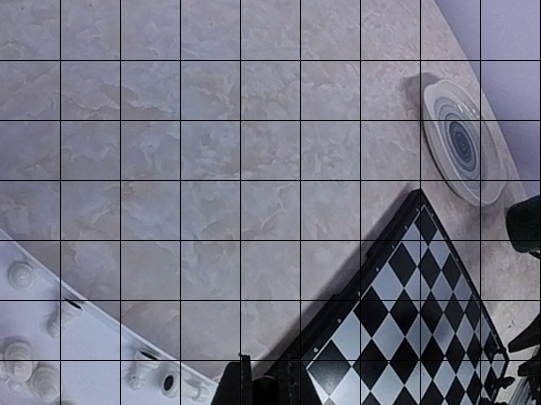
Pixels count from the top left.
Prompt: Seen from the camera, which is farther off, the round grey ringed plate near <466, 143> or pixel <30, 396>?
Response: the round grey ringed plate near <466, 143>

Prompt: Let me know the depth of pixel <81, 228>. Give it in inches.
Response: 9 inches

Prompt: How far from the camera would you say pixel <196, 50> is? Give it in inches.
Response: 12 inches

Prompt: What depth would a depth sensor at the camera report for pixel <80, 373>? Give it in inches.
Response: 8 inches

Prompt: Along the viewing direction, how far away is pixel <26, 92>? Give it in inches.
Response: 9 inches

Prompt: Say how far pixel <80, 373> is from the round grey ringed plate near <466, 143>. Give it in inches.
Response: 21 inches

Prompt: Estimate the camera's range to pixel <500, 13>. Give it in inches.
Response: 25 inches

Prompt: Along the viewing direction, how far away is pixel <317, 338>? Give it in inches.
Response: 11 inches

